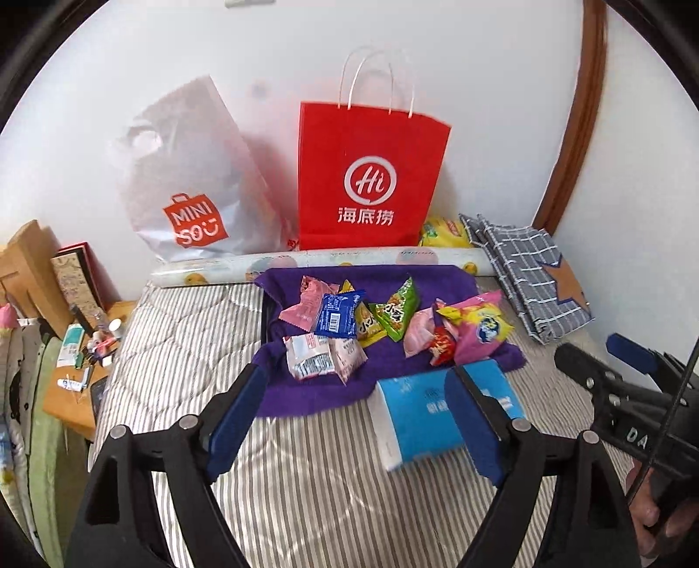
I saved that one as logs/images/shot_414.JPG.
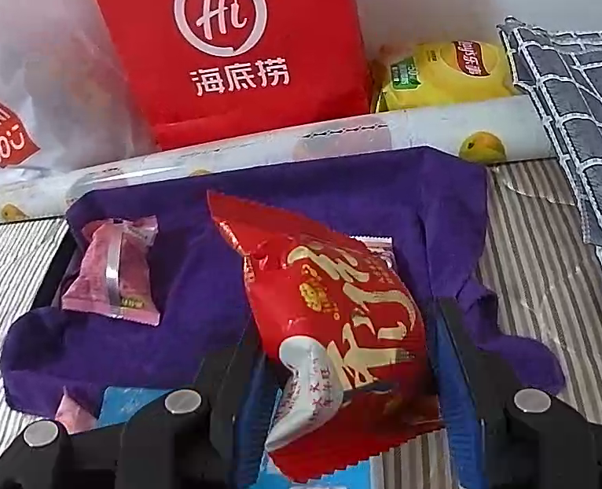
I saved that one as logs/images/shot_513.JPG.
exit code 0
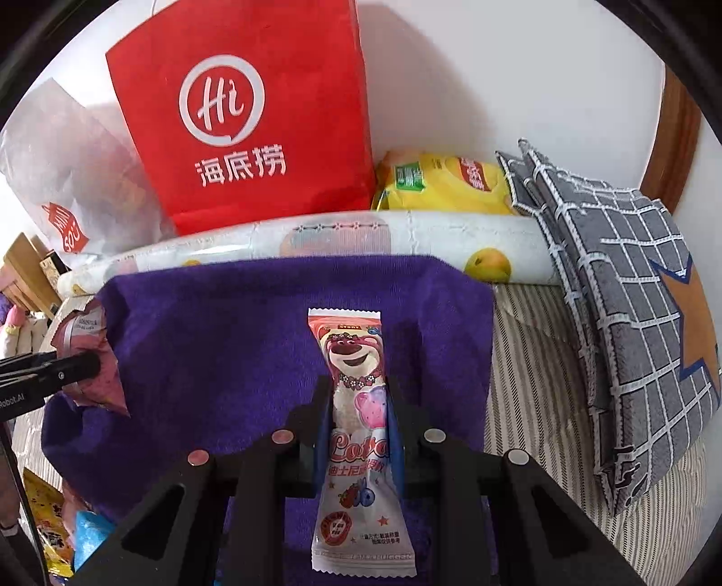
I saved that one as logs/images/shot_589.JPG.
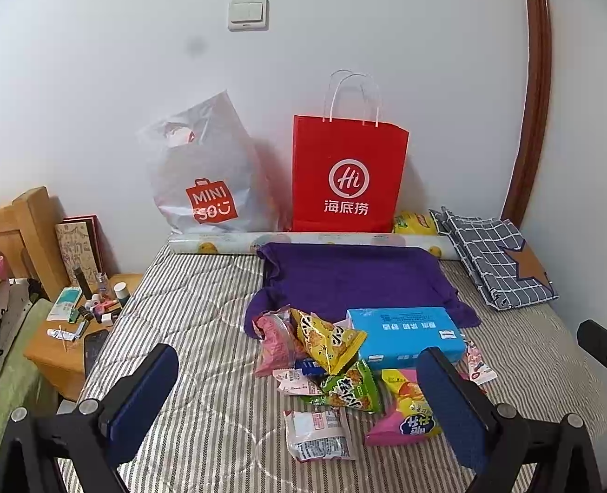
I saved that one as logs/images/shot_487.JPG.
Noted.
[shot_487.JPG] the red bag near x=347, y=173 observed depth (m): 0.570
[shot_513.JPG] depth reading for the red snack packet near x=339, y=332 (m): 0.092
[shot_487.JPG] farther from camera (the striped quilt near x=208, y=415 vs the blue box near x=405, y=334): blue box
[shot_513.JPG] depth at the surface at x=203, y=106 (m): 0.449
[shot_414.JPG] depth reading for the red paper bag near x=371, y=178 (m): 0.398
